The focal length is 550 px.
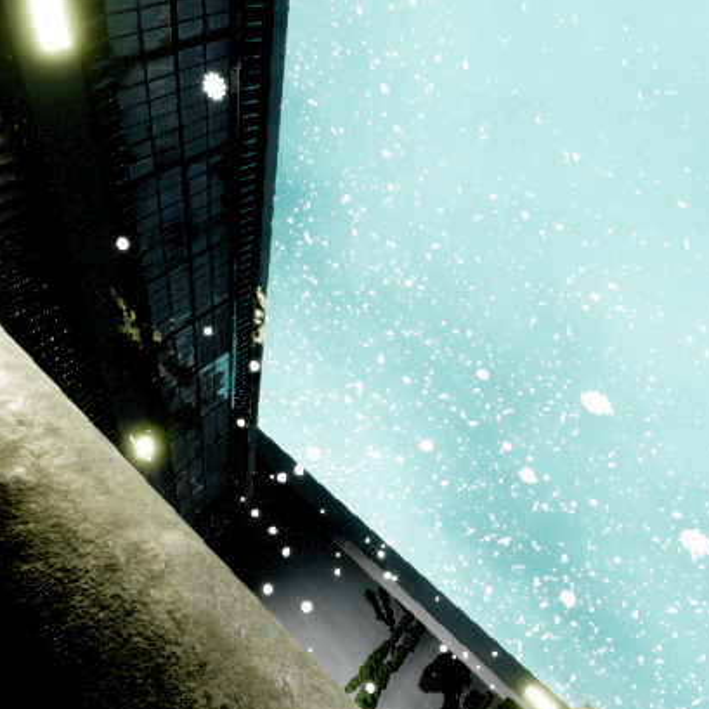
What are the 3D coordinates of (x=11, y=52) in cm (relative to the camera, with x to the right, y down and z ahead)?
(-250, -219, 378)

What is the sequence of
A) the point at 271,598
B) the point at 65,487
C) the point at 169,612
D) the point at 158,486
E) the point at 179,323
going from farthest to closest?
the point at 271,598
the point at 158,486
the point at 179,323
the point at 65,487
the point at 169,612

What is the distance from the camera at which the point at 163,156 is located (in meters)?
5.66

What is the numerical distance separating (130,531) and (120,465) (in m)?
0.44

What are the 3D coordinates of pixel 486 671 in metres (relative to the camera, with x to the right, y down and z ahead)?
(3.59, 8.77, 16.25)

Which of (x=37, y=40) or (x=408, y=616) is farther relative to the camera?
(x=408, y=616)

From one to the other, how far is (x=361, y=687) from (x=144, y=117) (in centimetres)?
1597

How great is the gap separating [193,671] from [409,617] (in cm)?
1685

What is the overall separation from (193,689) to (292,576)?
16.6 metres

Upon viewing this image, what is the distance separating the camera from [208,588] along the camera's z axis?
2318 millimetres

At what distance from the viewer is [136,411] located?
794 centimetres

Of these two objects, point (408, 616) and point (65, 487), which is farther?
point (408, 616)

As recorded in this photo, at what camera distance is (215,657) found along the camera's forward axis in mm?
2092

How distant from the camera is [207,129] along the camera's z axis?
5903mm

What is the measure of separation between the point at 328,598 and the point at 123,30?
16386 millimetres

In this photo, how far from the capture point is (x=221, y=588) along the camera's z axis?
2.37 meters

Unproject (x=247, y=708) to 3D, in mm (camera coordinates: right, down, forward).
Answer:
(-384, 1227, 2006)

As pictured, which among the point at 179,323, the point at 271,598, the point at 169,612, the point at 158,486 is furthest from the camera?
the point at 271,598

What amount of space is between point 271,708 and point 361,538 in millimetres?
16176

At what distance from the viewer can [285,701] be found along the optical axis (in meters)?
2.09

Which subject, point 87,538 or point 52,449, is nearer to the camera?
point 87,538

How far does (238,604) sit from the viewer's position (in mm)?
2352

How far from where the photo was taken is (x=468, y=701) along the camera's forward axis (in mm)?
16336
